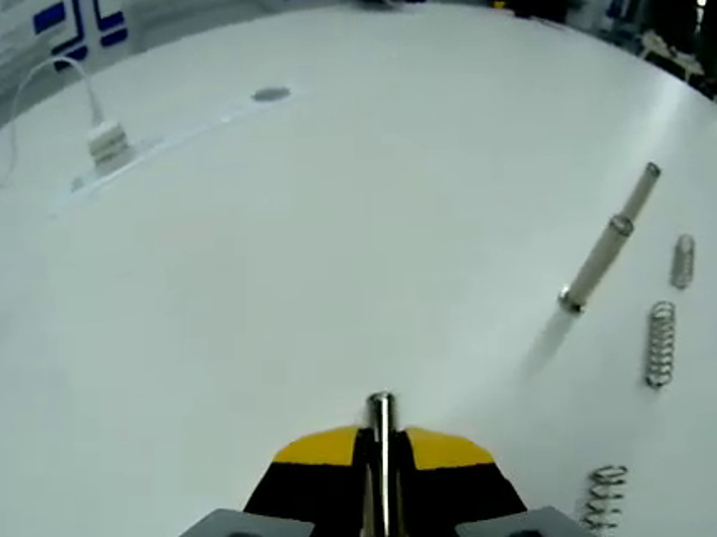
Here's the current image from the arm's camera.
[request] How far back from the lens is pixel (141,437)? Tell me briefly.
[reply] Somewhere near 119 millimetres.
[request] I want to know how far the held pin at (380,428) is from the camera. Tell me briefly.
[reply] It's roughly 117 millimetres from the lens.
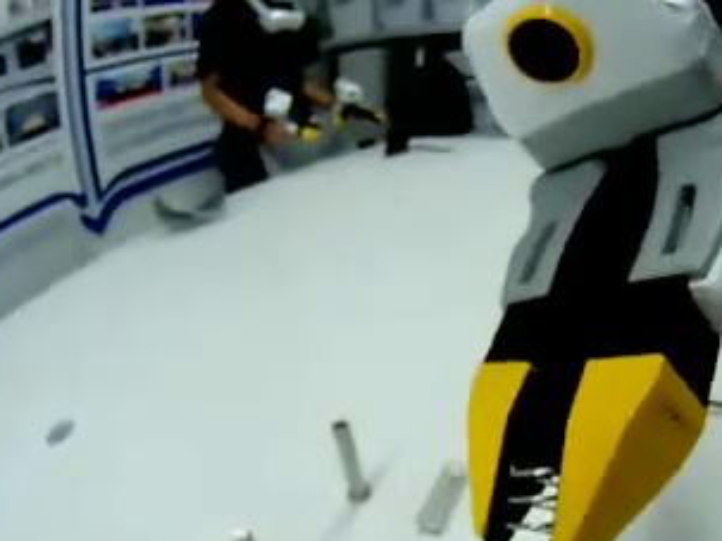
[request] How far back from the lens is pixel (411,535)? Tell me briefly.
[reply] Somewhere near 266 millimetres.
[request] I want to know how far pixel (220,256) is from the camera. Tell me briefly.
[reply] It's roughly 842 millimetres from the lens.
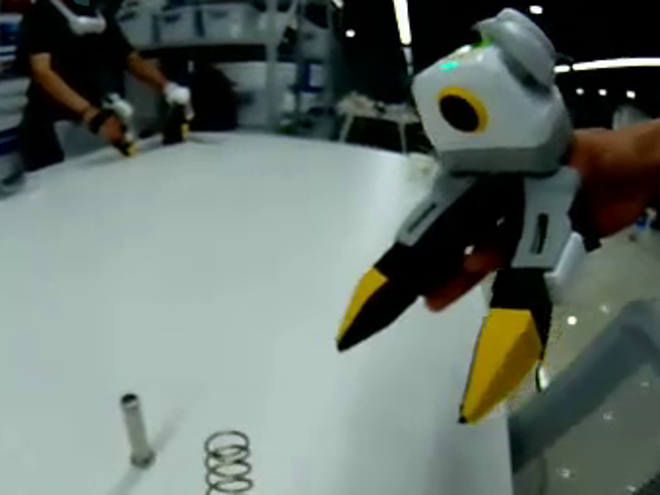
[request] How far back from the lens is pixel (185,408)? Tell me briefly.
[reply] Somewhere near 276 millimetres.
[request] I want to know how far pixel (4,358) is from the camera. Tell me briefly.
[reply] It's roughly 283 millimetres from the lens.
